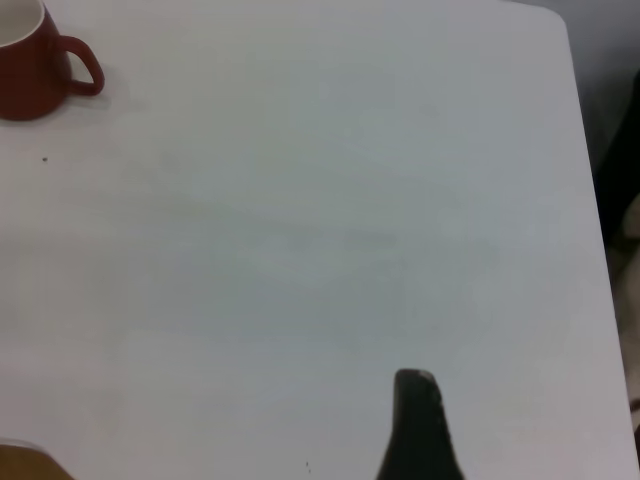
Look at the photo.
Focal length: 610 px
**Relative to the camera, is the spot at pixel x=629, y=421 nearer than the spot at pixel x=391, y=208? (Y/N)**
Y

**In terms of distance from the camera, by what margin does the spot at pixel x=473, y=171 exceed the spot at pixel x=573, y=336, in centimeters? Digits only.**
7.4

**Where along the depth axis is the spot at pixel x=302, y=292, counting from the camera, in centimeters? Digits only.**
47.4

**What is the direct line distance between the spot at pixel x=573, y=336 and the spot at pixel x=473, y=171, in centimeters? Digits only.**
16.7

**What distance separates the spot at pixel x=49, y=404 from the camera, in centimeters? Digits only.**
41.4

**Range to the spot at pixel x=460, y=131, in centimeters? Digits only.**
57.3

